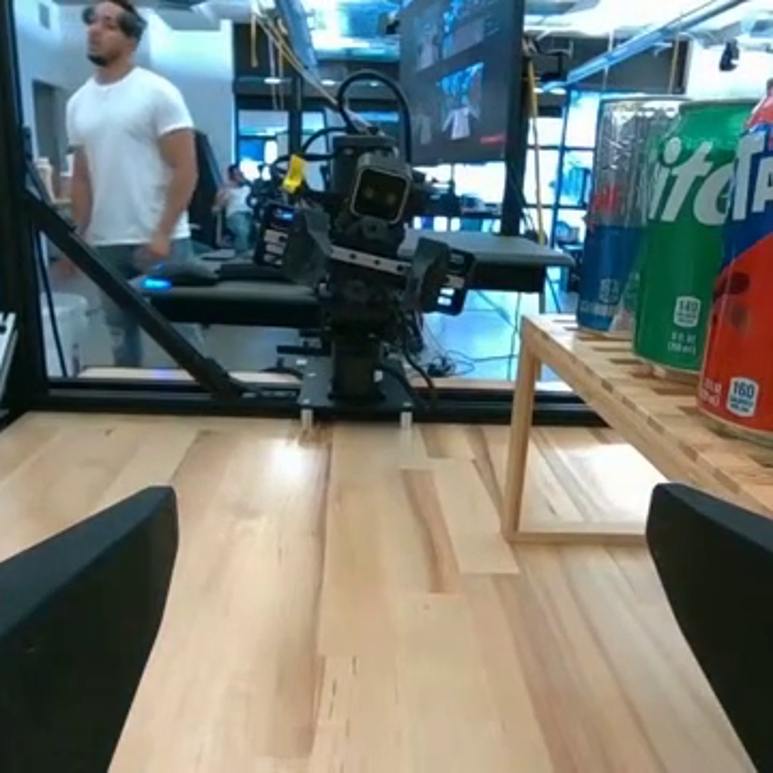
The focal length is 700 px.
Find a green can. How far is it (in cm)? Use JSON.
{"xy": [692, 153], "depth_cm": 29.9}
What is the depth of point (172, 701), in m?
0.354
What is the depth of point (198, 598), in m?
0.441
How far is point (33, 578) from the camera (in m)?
0.074
